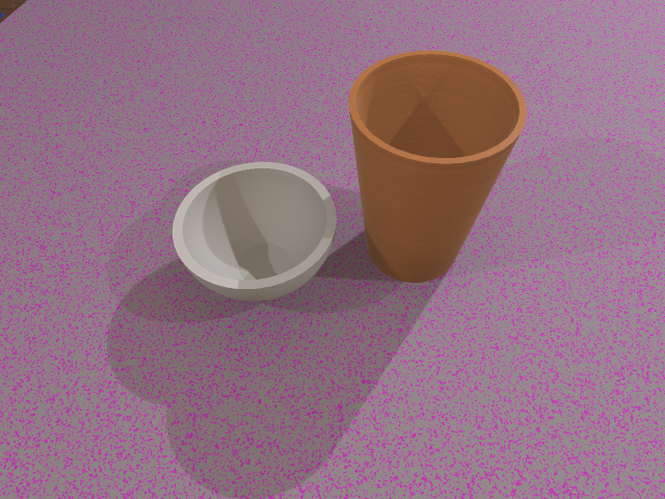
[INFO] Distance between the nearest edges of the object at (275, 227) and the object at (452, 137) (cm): 1.4
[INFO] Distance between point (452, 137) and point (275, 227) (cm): 10.9
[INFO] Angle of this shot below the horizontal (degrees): 54
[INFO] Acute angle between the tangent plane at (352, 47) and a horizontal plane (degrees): 0
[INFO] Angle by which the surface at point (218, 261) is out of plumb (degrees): 39
